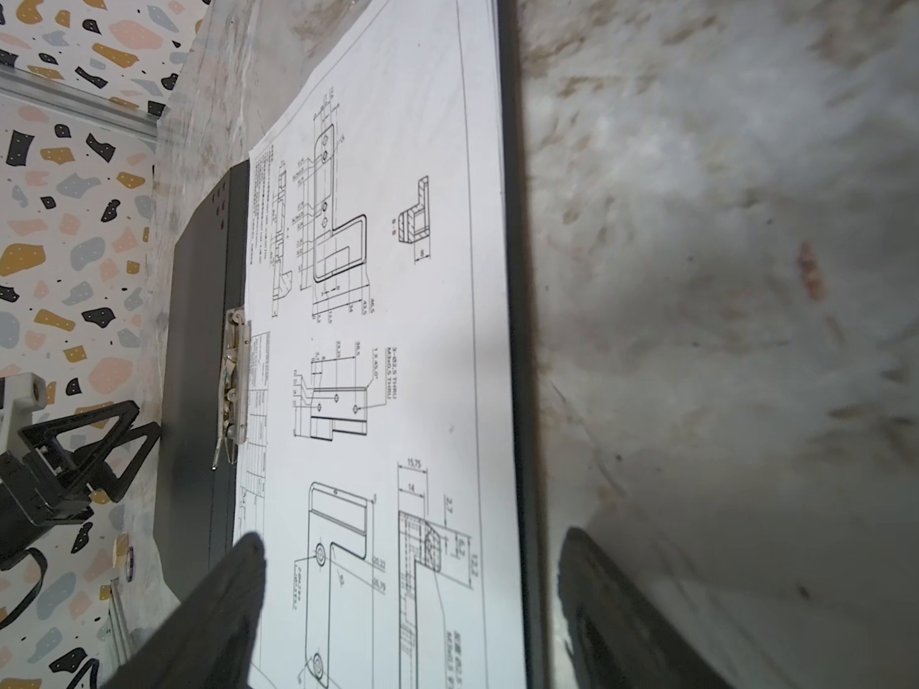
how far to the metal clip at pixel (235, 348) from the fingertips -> 22.3 cm
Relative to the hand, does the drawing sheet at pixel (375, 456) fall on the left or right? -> left
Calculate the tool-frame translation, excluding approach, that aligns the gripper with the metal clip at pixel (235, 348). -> 11.7 cm to the left, 5.7 cm down
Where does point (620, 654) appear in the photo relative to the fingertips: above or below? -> below
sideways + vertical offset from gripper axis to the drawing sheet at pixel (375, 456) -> 1.3 cm to the left, 2.6 cm down
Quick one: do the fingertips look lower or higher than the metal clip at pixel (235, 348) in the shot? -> lower
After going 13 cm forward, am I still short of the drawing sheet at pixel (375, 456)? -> no
